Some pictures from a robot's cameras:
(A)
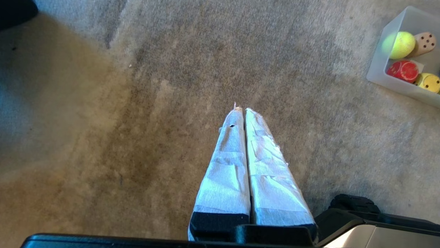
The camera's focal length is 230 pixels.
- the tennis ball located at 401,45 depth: 0.561 m
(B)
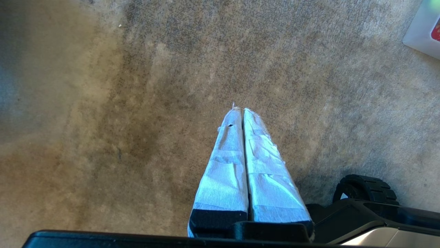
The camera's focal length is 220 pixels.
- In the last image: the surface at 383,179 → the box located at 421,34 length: 0.340 m
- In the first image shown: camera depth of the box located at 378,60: 0.579 m
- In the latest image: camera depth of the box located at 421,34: 0.470 m
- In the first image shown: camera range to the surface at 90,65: 0.585 m
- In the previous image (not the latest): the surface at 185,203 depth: 0.577 m
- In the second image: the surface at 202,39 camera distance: 0.490 m
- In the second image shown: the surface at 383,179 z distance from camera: 0.551 m
